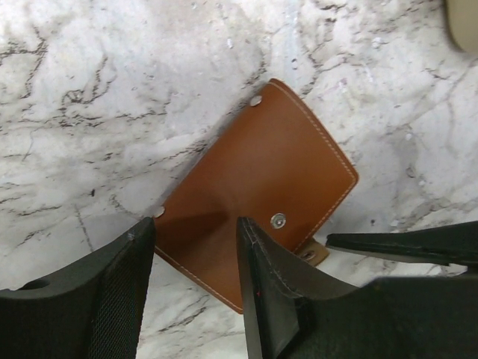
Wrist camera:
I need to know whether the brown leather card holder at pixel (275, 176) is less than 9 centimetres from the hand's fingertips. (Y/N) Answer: Y
